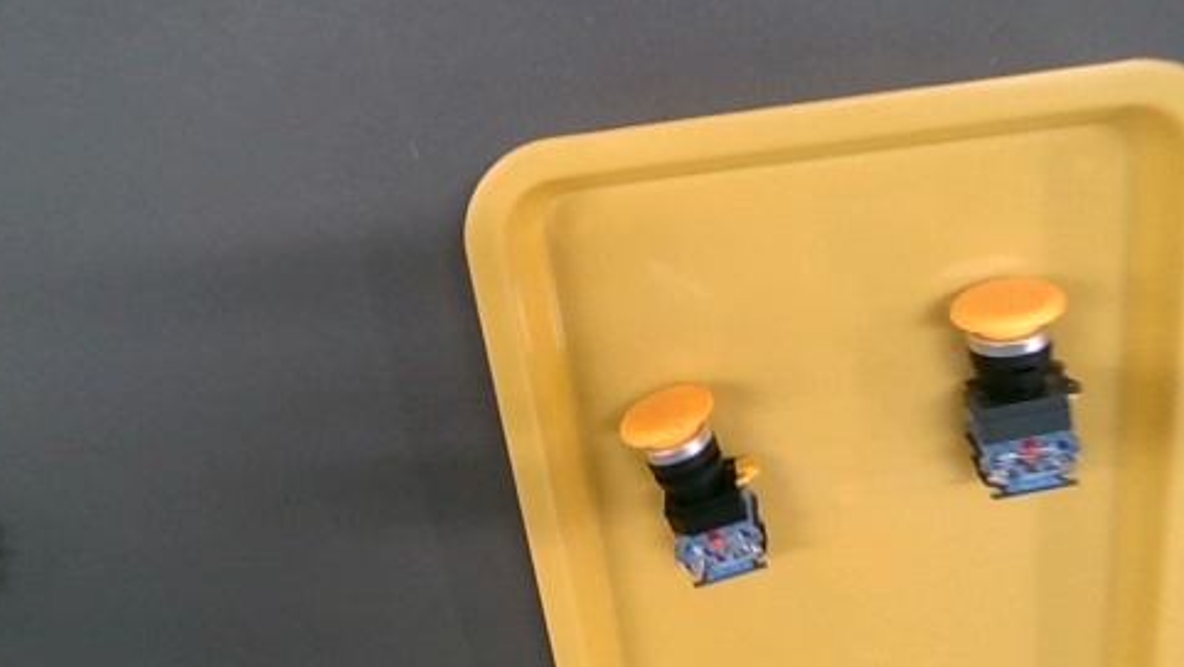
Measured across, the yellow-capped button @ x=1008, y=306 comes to 4 centimetres.
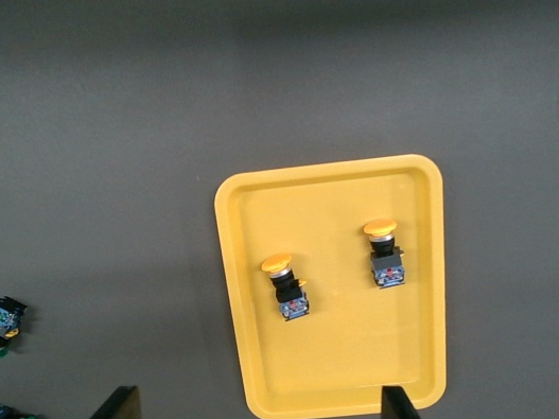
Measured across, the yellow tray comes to 27 centimetres.
